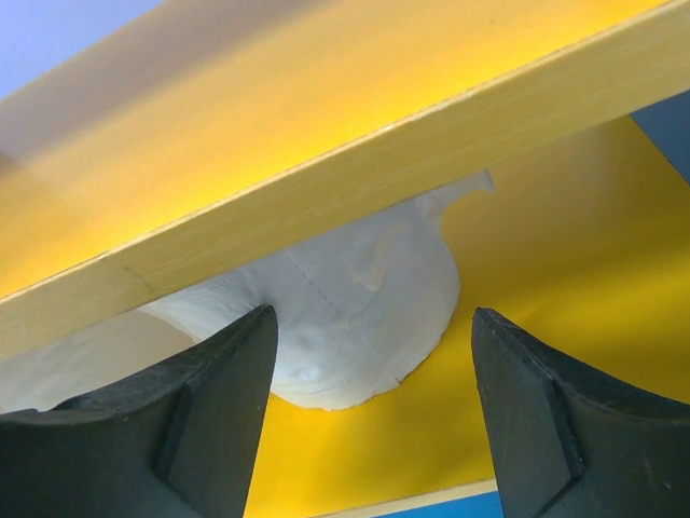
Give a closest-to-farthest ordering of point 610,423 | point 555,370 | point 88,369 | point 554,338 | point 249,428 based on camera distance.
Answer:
point 610,423 < point 555,370 < point 249,428 < point 554,338 < point 88,369

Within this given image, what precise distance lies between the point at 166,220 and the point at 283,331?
0.091m

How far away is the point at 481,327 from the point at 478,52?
0.090m

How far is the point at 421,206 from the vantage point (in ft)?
0.503

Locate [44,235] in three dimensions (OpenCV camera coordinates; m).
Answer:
(-0.057, -0.004, 0.093)

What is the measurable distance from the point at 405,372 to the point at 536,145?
5.57 inches

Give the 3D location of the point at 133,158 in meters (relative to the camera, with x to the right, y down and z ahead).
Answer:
(-0.043, -0.021, 0.099)

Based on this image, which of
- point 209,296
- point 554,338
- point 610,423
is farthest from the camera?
point 554,338

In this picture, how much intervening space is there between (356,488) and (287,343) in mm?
60

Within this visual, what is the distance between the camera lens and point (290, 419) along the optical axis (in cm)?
20.5

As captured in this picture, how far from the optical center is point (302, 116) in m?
0.074

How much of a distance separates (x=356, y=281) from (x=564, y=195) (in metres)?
0.121

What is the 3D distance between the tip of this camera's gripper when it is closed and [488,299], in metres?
0.068

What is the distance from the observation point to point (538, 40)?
0.056m

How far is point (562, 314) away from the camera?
17.3 centimetres

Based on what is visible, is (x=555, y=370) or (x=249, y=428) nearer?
(x=555, y=370)

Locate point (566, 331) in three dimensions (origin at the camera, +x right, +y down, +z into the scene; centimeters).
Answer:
(8.3, 2.7, 16.8)

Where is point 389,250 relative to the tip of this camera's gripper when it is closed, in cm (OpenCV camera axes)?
(0.5, -2.1, 0.3)

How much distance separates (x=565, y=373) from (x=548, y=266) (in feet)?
0.371

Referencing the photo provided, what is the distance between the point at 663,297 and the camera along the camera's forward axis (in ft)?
0.518

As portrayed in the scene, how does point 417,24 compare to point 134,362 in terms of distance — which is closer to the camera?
point 417,24

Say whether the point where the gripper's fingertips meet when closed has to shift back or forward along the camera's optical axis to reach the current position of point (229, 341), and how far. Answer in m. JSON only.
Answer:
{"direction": "back", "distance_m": 0.038}

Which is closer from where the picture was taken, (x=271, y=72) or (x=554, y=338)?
(x=271, y=72)

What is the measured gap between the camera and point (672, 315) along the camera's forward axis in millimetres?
152

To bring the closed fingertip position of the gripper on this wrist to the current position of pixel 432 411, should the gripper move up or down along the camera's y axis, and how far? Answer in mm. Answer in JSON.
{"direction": "down", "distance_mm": 40}

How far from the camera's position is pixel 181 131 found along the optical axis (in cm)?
9.6

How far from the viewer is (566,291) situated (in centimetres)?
17.8
